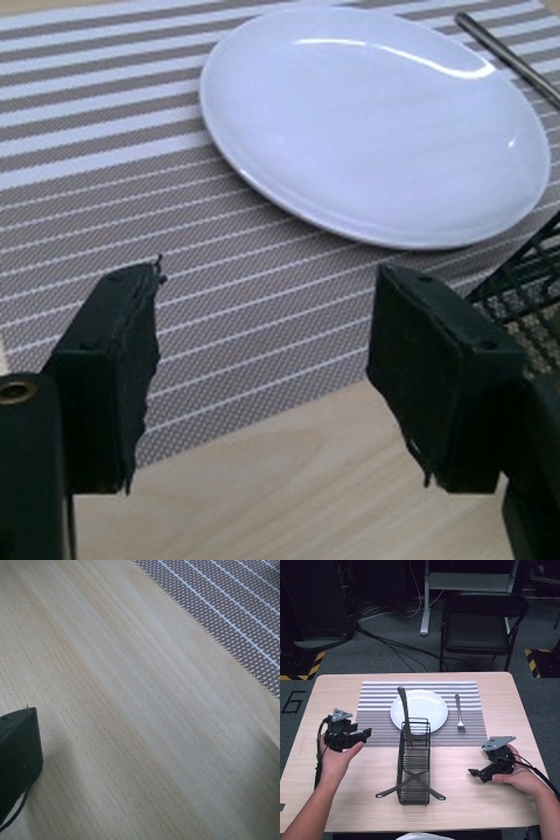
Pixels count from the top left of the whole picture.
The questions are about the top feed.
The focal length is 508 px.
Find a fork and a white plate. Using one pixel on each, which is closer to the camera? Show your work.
Fork: pixel (535, 75), depth ≈ 34.3 cm
White plate: pixel (370, 124), depth ≈ 29.9 cm
Compare the depths: 29.9 < 34.3
Closer to the camera: white plate
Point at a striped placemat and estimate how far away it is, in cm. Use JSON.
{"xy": [80, 176], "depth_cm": 26.2}
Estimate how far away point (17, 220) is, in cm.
24.3
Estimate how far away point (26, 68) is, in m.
0.30
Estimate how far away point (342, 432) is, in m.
0.20
